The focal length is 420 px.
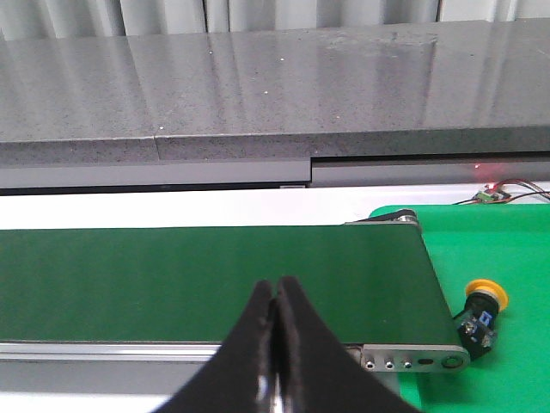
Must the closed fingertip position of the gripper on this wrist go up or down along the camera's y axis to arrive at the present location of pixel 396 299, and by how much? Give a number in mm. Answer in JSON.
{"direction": "down", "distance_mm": 56}

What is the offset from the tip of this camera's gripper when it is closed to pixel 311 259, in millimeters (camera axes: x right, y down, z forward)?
(35, 29, 295)

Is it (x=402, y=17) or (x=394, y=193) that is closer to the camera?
(x=394, y=193)

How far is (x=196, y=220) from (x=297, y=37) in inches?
23.89

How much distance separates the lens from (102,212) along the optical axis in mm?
617

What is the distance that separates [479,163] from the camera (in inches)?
24.30

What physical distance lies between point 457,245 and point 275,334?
0.482m

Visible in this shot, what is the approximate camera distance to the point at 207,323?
355mm

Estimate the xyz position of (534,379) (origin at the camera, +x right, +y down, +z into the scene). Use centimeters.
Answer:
(22.7, 15.8, 36.9)

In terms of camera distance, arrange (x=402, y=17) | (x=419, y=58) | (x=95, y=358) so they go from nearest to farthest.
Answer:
(x=95, y=358)
(x=419, y=58)
(x=402, y=17)

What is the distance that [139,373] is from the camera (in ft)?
1.312

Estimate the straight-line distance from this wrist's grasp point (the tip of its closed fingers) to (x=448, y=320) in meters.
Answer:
0.275

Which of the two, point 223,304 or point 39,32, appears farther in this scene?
point 39,32

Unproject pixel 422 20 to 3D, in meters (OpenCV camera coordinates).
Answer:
(0.381, -0.447, 1.085)

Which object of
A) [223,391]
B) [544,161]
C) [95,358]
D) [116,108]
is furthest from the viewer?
[116,108]

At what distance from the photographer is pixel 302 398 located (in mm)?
63

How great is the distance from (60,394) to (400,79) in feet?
2.170

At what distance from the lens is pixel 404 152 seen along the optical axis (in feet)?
1.933

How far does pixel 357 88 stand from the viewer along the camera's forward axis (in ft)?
2.329

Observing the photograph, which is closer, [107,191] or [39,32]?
[107,191]

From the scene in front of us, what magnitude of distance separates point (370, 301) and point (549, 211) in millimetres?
301

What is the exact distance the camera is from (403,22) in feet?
3.559

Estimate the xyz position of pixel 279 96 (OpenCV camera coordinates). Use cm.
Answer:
(1.2, -16.4, 69.8)

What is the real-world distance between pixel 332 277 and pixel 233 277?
9.2 cm

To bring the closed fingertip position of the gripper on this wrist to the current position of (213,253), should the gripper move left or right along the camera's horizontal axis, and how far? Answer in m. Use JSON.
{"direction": "left", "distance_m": 0.062}

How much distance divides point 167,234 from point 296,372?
40.0 centimetres

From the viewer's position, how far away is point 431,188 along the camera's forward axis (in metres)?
0.621
